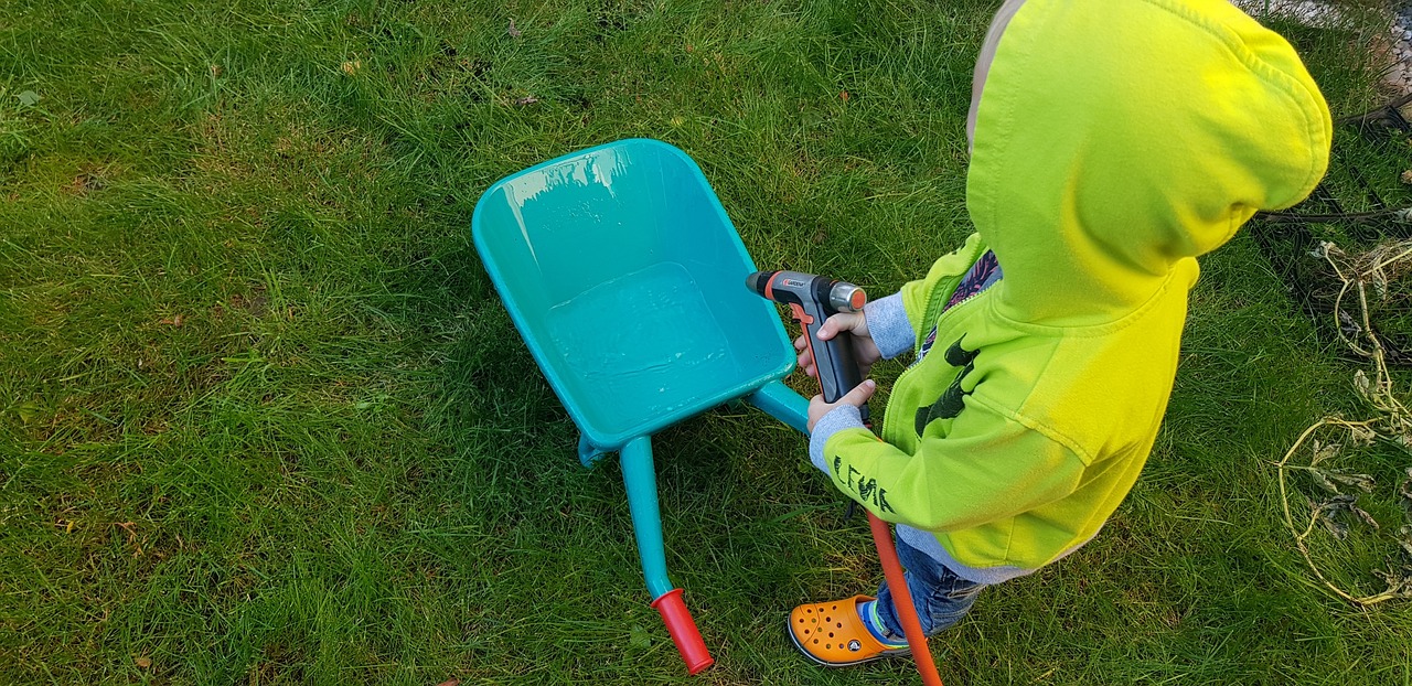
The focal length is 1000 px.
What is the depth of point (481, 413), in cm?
137.6
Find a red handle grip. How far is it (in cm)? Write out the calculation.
Location: (684, 631)
Edge pixels: (664, 593), (702, 670)
Apparent span = sqrt((702 - 664)**2 + (670 - 593)**2) = 86 px
Real span ~ 9.2 cm
Depth = focal length * real span / apparent span = 1000 * 9.2 / 86 = 107.0 cm
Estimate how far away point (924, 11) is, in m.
1.84
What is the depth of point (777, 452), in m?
1.41
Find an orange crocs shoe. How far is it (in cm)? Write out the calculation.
Location: (837, 634)
Edge pixels: (790, 620), (909, 652)
Apparent span = sqrt((909 - 790)**2 + (652 - 620)**2) = 123 px
Real span ~ 15.9 cm
Depth = focal length * real span / apparent span = 1000 * 15.9 / 123 = 129.3 cm
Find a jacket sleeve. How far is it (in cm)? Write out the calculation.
Location: (956, 472)
Edge pixels: (830, 474), (1083, 465)
Apparent span = sqrt((1083 - 830)**2 + (474 - 465)**2) = 253 px
Real span ~ 20.4 cm
Depth = focal length * real span / apparent span = 1000 * 20.4 / 253 = 80.6 cm
